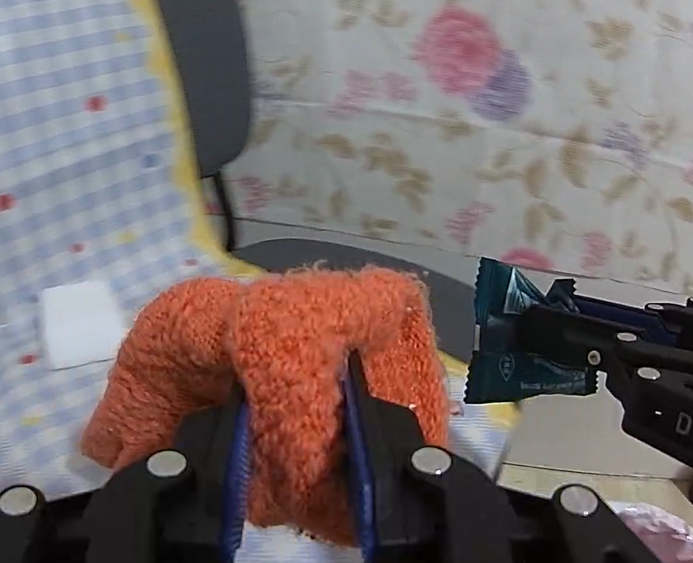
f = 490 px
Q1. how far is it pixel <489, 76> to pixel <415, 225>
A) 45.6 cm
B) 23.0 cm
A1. B) 23.0 cm

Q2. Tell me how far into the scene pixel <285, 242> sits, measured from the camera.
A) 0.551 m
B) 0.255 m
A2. A) 0.551 m

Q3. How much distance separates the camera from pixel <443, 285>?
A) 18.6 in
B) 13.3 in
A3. A) 18.6 in

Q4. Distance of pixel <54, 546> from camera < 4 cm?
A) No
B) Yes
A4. A) No

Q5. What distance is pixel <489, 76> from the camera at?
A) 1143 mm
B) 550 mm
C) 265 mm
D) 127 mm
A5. B) 550 mm

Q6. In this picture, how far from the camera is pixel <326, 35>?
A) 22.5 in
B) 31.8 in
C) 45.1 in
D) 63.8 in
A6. A) 22.5 in

